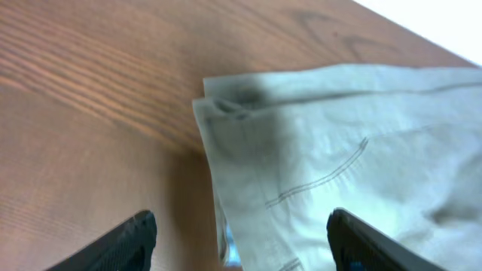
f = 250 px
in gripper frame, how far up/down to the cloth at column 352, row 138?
down 0.066 meters
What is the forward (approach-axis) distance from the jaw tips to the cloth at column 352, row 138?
0.205 meters
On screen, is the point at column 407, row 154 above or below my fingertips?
above
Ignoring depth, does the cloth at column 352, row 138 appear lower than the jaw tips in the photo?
no
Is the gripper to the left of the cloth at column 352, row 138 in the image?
yes
